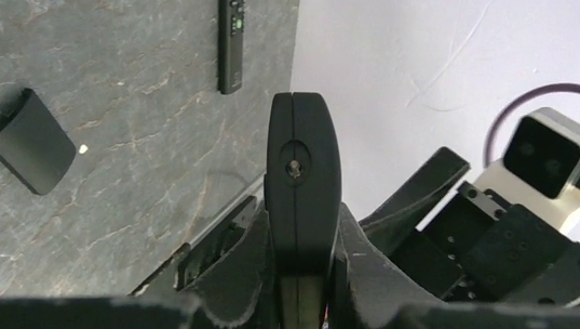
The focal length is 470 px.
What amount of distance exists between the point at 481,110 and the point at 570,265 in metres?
0.537

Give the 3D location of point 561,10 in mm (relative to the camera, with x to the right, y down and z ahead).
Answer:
(391, -222, 641)

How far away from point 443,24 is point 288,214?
689 millimetres

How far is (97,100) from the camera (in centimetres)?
32.0

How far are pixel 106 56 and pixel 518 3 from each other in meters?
0.593

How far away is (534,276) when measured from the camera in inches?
9.37

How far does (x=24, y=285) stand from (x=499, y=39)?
2.200ft

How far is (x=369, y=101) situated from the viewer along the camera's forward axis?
77.8 cm

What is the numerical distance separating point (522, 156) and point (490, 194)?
30 millimetres

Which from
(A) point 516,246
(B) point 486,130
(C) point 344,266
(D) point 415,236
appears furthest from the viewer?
(B) point 486,130

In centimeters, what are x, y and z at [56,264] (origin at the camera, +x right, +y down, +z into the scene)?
(-15.5, 6.6, 31.8)

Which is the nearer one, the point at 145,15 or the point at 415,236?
the point at 415,236

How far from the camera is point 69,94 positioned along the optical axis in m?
0.294

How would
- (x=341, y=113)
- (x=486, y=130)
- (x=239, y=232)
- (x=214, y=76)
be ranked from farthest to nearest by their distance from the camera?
(x=341, y=113)
(x=486, y=130)
(x=239, y=232)
(x=214, y=76)

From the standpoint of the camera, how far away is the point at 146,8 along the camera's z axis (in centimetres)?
34.8

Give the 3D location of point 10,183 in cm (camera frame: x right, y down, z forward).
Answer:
(-15.6, 1.0, 26.7)

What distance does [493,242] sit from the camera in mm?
261

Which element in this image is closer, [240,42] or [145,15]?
[145,15]

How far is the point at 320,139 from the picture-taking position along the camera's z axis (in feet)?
0.302

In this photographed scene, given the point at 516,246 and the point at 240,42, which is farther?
the point at 240,42

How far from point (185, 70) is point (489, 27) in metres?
0.488

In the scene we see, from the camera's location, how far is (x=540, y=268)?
24.2 cm

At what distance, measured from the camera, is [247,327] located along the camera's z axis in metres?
0.065
